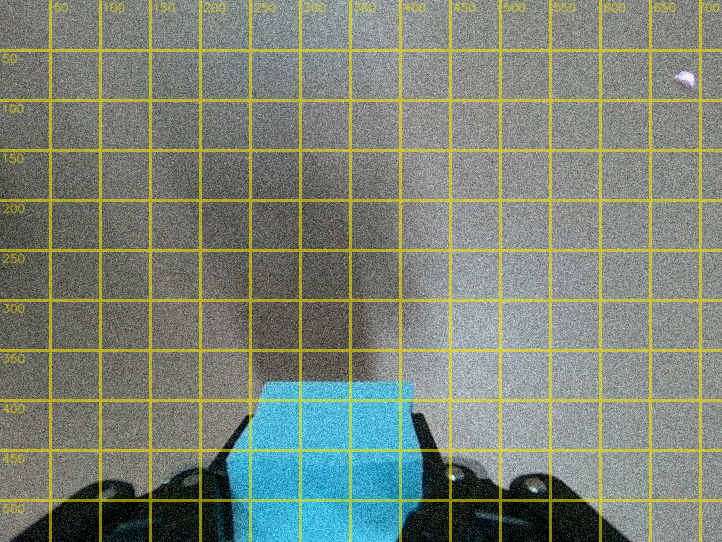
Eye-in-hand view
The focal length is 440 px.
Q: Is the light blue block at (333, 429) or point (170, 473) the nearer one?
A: light blue block at (333, 429)
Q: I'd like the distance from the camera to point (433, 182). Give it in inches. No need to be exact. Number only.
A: 10
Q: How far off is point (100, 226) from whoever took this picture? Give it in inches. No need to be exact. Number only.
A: 10
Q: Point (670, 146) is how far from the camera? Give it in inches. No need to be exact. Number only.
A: 9
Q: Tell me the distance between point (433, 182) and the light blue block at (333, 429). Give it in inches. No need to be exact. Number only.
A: 6
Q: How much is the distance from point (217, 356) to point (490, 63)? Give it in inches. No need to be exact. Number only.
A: 9
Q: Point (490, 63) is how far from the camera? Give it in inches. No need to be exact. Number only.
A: 9
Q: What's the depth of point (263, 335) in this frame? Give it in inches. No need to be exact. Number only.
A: 10
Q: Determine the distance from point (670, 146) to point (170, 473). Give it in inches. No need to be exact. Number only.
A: 14
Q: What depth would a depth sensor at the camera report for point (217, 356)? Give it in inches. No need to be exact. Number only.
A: 10
